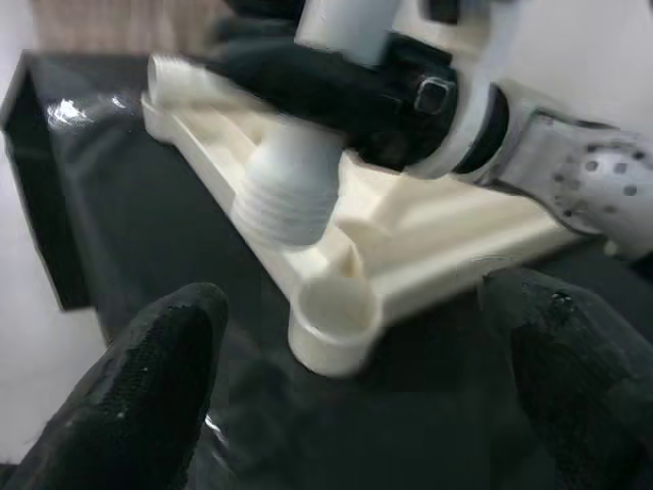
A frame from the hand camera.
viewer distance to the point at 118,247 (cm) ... 27.9
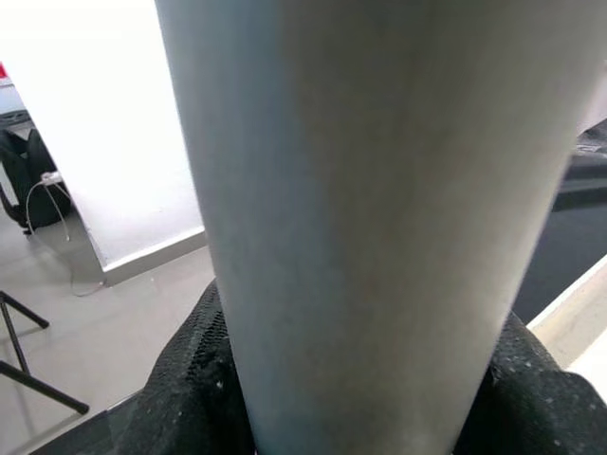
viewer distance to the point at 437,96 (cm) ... 3.7
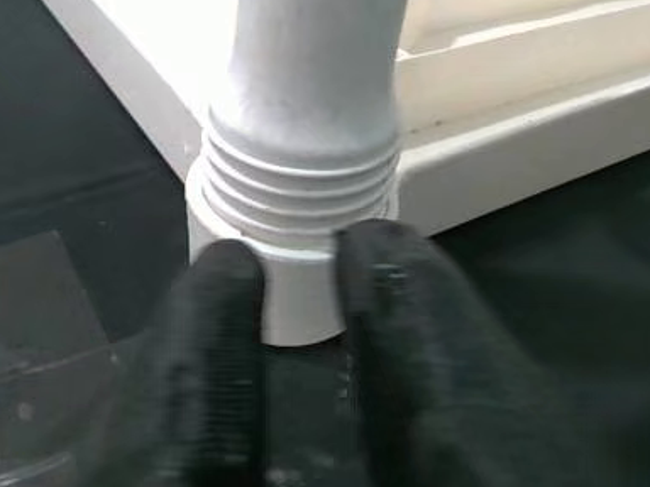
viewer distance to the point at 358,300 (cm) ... 8.3
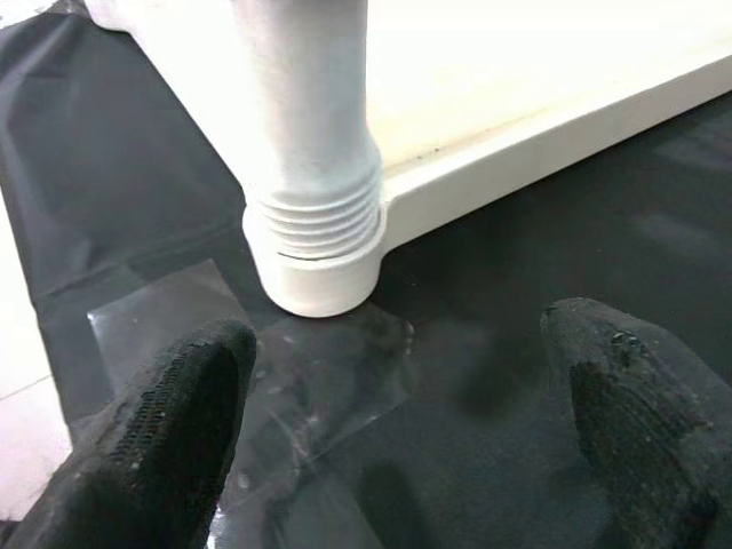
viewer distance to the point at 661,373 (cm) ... 6.7
